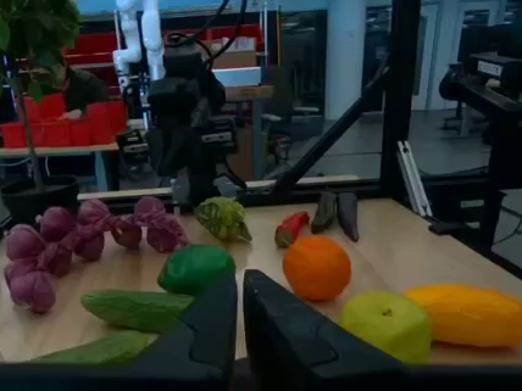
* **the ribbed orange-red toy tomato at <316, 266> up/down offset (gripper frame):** down 130 mm
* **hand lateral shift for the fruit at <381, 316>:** right 125 mm
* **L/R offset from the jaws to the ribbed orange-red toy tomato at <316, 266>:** right 103 mm
